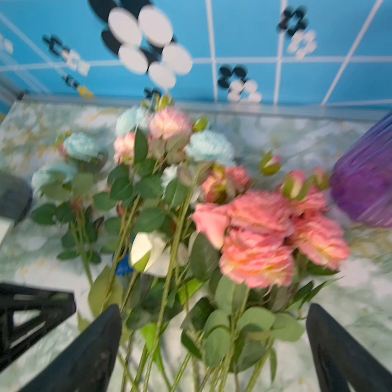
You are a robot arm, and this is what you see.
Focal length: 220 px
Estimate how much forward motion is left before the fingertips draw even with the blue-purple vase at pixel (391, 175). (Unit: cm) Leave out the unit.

13.5

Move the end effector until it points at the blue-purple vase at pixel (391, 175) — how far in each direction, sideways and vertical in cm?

17.5 to the right and 0.6 up

